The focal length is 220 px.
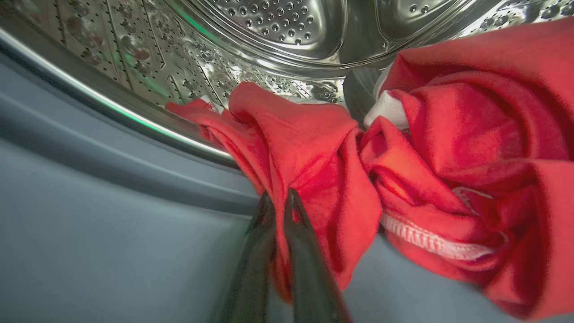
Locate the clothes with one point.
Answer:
(310, 147)

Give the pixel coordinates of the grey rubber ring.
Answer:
[112,192]

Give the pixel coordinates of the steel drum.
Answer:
(278, 27)

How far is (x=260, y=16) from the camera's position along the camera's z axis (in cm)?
29.8

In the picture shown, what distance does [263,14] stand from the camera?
297 millimetres
